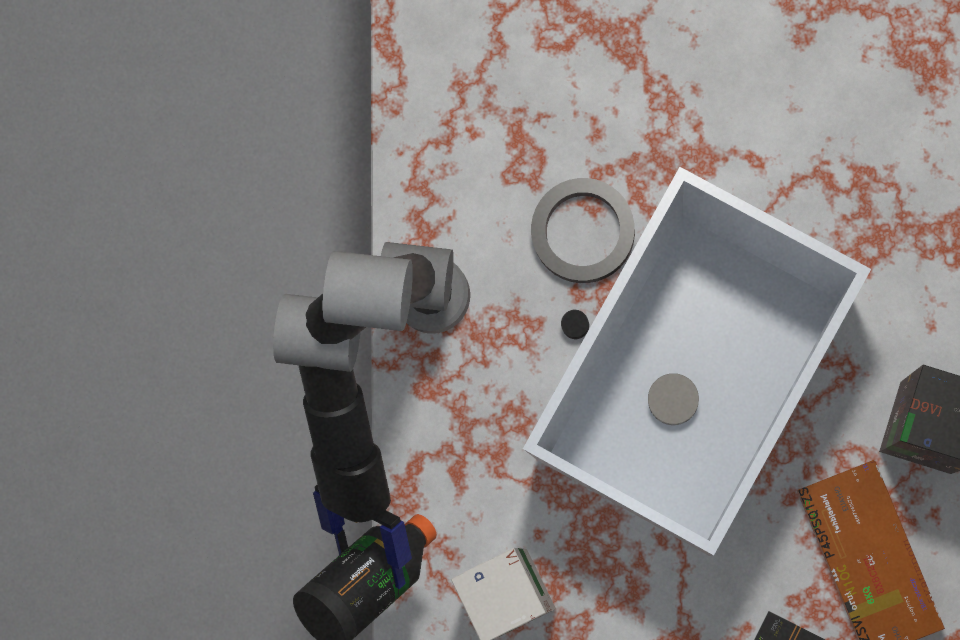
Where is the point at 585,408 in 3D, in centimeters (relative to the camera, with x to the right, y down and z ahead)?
(10.7, 9.0, 229.9)

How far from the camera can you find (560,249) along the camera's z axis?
91.40 inches

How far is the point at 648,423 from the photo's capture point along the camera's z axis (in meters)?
2.292

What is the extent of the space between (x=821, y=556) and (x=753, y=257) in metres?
0.310

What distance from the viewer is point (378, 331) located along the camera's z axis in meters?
2.328

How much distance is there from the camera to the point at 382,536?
6.682 ft

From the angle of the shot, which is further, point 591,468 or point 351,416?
point 591,468

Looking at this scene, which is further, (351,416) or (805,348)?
(805,348)

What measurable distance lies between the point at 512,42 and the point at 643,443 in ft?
1.439

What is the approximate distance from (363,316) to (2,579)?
130.4cm

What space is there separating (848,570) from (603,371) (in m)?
0.316

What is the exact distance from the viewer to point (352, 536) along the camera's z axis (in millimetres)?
2953

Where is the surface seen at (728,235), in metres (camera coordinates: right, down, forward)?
(0.250, -0.085, 2.270)

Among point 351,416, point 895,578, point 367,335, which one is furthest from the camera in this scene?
point 367,335

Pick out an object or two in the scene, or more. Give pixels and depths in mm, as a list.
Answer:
- box (870, 556): 2237 mm
- cylinder (673, 399): 2272 mm

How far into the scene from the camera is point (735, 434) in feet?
7.492

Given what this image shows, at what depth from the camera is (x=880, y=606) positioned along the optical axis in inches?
87.82

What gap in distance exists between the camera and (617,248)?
2.293 metres
